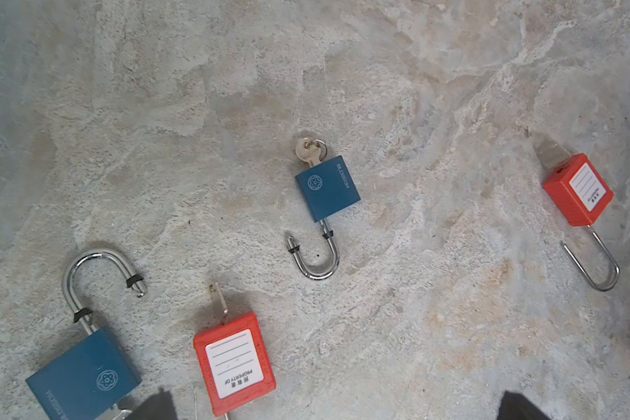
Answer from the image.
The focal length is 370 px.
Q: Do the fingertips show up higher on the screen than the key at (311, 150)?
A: no
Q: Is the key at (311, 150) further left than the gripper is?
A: yes
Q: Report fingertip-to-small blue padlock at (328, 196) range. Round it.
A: 18 centimetres
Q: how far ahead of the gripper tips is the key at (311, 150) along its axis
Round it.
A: 20 centimetres
